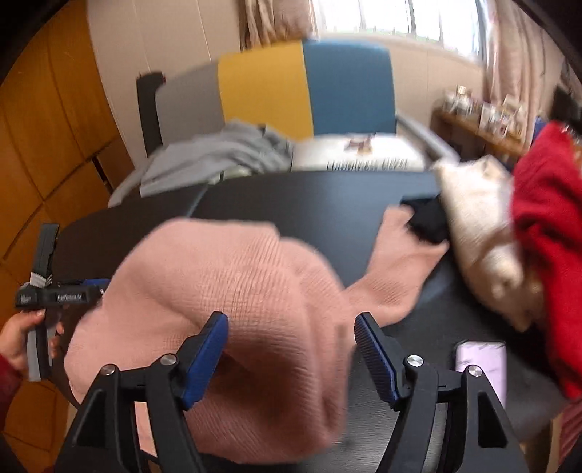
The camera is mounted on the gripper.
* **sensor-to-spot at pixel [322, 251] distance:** 12.5 inches.
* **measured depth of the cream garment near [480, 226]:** 8.7 inches.
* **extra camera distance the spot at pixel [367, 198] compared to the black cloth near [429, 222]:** 3.3 inches.
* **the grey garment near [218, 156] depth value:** 29.3 inches.
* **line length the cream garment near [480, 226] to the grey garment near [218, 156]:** 31.6 inches.
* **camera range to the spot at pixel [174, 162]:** 30.4 inches.
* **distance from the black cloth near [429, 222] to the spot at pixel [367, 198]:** 5.0 inches.
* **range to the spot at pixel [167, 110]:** 32.7 inches.
